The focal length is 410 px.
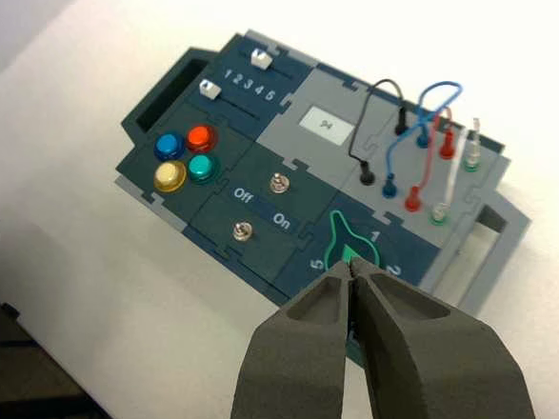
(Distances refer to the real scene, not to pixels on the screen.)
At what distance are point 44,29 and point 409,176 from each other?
66.9cm

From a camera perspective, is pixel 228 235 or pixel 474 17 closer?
pixel 228 235

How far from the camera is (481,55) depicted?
45.2 cm

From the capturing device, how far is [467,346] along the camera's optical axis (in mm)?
59

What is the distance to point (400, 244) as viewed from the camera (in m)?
0.317

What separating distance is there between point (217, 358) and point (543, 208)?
35.5 cm

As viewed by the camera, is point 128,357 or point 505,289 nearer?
point 505,289

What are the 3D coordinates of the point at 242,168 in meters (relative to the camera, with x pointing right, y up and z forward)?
(-0.033, 0.039, 0.383)

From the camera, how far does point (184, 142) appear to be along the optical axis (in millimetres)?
412

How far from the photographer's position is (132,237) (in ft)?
1.618

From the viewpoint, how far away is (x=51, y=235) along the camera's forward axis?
1.731 feet

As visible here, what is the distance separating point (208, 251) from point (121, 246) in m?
0.178

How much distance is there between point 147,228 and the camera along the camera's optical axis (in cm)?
49.2

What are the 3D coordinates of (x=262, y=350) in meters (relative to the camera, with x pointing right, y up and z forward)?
(-0.002, -0.021, 0.062)

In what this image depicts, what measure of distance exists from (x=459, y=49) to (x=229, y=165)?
313 mm

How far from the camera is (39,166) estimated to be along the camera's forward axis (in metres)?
0.579

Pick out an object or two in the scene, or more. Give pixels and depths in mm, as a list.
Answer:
- knob (349,246): 322 mm

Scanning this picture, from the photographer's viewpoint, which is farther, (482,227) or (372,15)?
(372,15)
